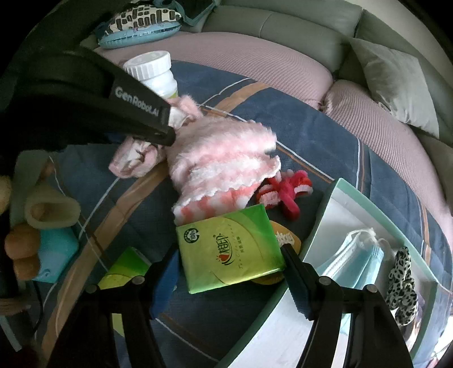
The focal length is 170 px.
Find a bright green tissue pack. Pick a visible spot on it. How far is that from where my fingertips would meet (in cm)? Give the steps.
Where the fingertips would meet: pixel (231, 247), depth ≈ 12.9 cm
Bright green tissue pack: pixel (230, 248), depth ≈ 10.2 cm
Forward = object depth - fingertip depth = 10.2 - 12.9 = -2.7 cm
Right of the fingertips ≈ -0.1 cm
Down from the fingertips ≈ -0.7 cm
Distance = sqrt(forward^2 + right^2 + down^2) = sqrt((-2.7)^2 + (-0.1)^2 + (-0.7)^2) = 2.8 cm
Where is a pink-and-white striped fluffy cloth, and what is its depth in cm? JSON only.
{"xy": [227, 158], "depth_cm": 12.6}
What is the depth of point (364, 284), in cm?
10.1
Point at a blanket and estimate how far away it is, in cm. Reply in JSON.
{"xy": [311, 135], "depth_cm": 20.6}
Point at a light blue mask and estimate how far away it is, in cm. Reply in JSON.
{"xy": [354, 263], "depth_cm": 11.5}
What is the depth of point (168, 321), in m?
0.104
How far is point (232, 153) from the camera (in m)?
0.126
